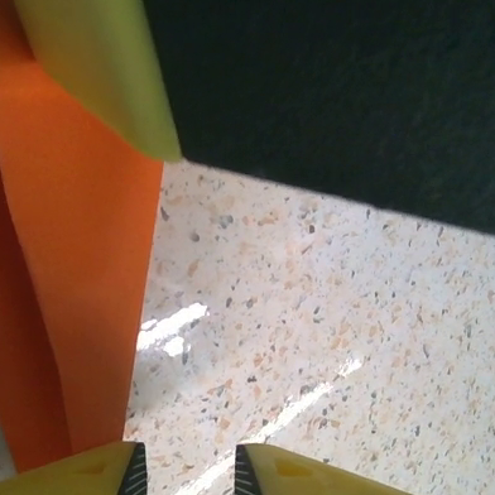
I need the approach-axis distance from the fingertips to the orange paper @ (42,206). Answer in millimetres.
Answer: 13 millimeters.
In the image from the wrist camera, what shift lines the gripper up on the orange paper (millimetres)?
Answer: Left: 26 millimeters / up: 47 millimeters.
